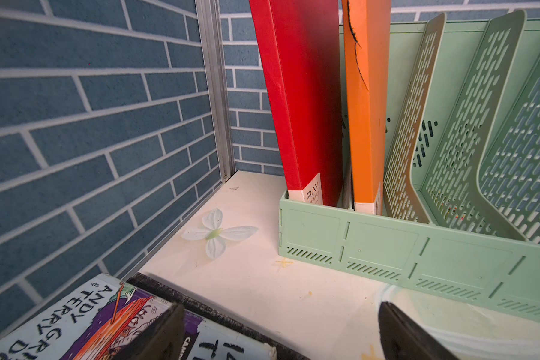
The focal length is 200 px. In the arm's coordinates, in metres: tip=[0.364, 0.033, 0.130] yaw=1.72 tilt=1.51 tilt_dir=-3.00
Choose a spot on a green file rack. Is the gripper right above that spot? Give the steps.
Green file rack: pixel (405, 258)
Spot straight below the gripper: below the image
Error right in the image ≈ 0.143 m
Error up in the image ≈ 0.104 m
Image right, in the arm's axes = (cos(yaw), sin(yaw)) = (cos(1.72), sin(1.72)) = (-0.149, 0.989)
Image up, in the arm's axes = (-sin(yaw), cos(yaw)) = (-0.989, -0.149)
Move = error right · image right + error up · image up = 0.143 · (-0.149, 0.989) + 0.104 · (-0.989, -0.149) = (-0.124, 0.126) m
Target = tip + move = (0.364, 0.033) + (-0.124, 0.126) = (0.240, 0.159) m
Distance to move = √((-0.124)² + 0.126²) = 0.177 m
Lined up (within 0.02 m)? 0.177 ≥ 0.02, so no
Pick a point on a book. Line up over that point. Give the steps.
Book: pixel (78, 324)
Spot straight below the gripper: below the image
Error right in the image ≈ -0.167 m
Error up in the image ≈ 0.038 m
Image right, in the arm's axes = (cos(yaw), sin(yaw)) = (cos(1.72), sin(1.72)) = (-0.149, 0.989)
Image up, in the arm's axes = (-sin(yaw), cos(yaw)) = (-0.989, -0.149)
Move = error right · image right + error up · image up = -0.167 · (-0.149, 0.989) + 0.038 · (-0.989, -0.149) = (-0.013, -0.171) m
Target = tip + move = (0.364, 0.033) + (-0.013, -0.171) = (0.351, -0.138) m
Distance to move = √((-0.013)² + (-0.171)²) = 0.171 m
Lined up to begin with (within 0.02 m)? 0.171 ≥ 0.02, so no
